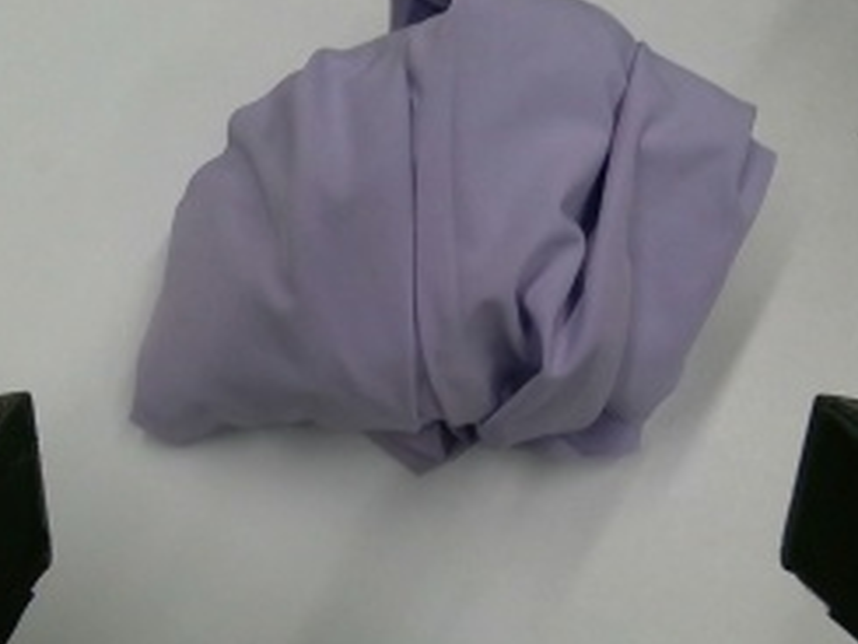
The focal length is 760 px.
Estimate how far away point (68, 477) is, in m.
0.222
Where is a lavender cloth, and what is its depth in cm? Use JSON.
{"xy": [467, 211], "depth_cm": 16.2}
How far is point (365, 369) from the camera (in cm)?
17.2
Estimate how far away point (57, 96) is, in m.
0.263
